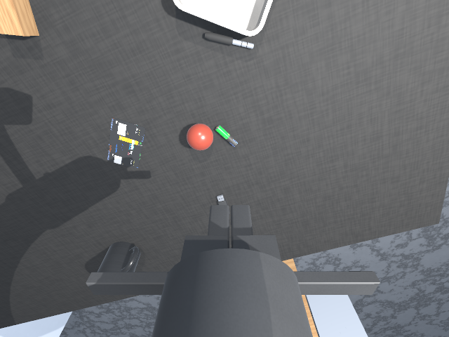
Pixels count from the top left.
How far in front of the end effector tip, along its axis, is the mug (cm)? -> 18.6cm.
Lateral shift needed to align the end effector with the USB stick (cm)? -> 1.1cm to the left.
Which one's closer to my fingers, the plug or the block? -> The plug.
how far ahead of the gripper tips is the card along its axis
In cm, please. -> 23.4cm.
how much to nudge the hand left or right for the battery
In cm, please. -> 0.2cm to the left.
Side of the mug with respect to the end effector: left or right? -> Left.
